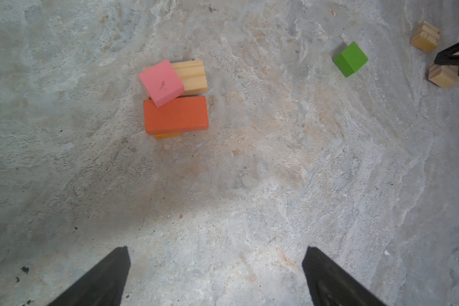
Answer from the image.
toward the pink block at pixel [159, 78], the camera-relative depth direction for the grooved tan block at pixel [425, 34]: closer
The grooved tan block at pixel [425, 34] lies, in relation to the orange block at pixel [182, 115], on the right side of it in the image.
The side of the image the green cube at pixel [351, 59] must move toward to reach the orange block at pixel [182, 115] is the left.
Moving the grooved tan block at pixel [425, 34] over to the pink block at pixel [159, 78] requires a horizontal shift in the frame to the left.
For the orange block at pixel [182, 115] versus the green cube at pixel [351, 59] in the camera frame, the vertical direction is down.
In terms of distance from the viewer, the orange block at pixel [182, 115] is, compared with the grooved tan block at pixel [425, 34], closer.
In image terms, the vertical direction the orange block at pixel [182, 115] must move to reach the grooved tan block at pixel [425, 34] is up.
